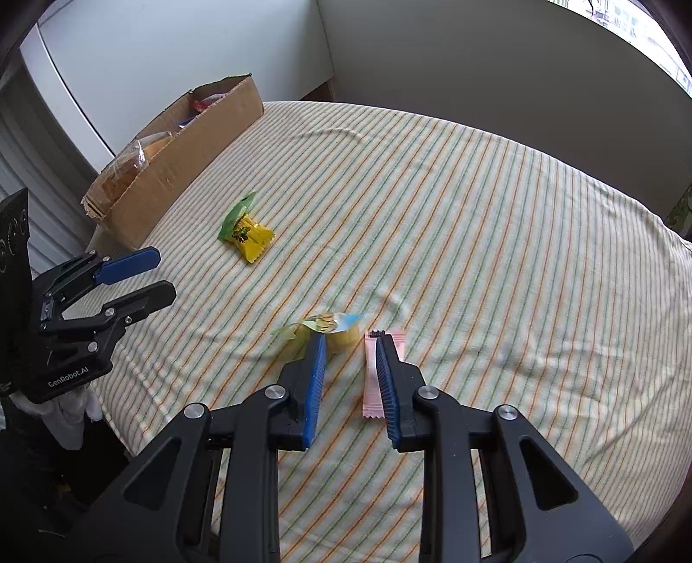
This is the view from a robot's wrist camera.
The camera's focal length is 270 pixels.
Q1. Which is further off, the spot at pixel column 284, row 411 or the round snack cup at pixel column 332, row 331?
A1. round snack cup at pixel column 332, row 331

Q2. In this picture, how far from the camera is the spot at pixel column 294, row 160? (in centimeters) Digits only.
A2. 23.6

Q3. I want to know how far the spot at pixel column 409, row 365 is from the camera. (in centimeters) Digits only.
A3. 9.3

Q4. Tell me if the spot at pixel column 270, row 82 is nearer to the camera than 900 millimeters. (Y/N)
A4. Y

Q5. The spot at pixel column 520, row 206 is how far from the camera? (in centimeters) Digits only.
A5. 17.3

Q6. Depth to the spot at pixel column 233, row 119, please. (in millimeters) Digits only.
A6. 262

